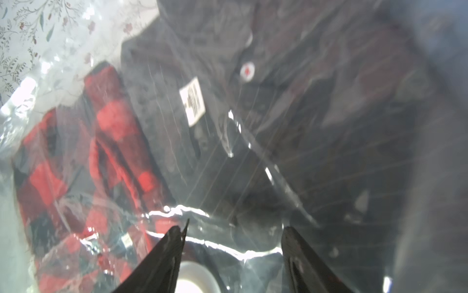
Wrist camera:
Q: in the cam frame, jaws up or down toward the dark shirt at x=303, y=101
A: Up
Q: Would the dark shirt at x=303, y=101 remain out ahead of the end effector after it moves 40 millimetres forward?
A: Yes
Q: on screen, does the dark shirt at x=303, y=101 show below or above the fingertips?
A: Above
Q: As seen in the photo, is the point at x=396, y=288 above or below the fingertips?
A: Below
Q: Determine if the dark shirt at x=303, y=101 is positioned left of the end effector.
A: No
